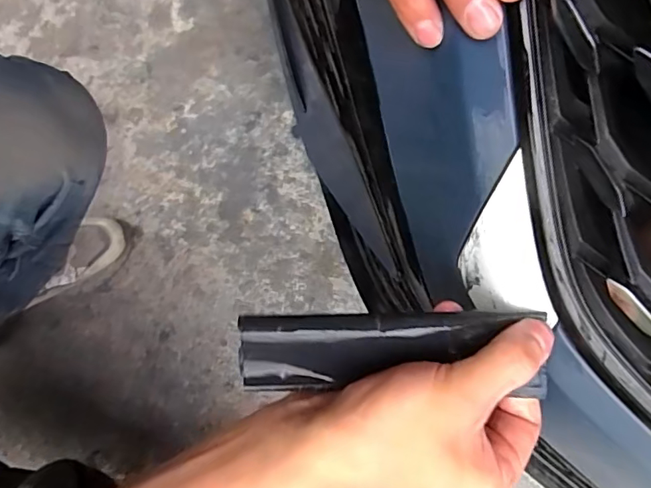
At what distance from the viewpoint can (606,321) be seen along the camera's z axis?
225 millimetres

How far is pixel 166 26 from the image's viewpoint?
2.708 feet

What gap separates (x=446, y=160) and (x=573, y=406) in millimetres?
150

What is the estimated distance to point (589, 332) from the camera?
23.1 cm

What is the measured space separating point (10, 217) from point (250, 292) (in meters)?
0.414

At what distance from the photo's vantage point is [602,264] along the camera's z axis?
0.216 meters

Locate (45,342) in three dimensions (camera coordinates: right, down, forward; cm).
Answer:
(-37.6, 13.1, 68.0)

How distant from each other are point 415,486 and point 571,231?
126mm

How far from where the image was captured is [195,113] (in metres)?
0.794

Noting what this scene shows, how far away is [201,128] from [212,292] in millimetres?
260

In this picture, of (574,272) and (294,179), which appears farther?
(294,179)

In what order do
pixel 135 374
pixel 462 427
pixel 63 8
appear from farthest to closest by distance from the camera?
pixel 63 8 > pixel 135 374 > pixel 462 427

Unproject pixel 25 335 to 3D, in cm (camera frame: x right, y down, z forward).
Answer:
(-40.3, 12.2, 68.0)

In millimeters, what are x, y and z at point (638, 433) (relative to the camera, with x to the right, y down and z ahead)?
(145, 88, 242)

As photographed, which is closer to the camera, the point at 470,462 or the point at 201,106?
the point at 470,462

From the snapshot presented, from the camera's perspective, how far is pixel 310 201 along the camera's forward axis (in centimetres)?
76.9

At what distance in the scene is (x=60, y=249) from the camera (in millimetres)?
533

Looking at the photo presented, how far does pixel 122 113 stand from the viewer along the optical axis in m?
0.774

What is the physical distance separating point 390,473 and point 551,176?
0.140 meters

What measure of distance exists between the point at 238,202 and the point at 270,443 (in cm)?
57.0

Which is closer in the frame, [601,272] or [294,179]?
[601,272]

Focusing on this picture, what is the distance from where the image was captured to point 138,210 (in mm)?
740

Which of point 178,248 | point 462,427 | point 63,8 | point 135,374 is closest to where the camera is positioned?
point 462,427
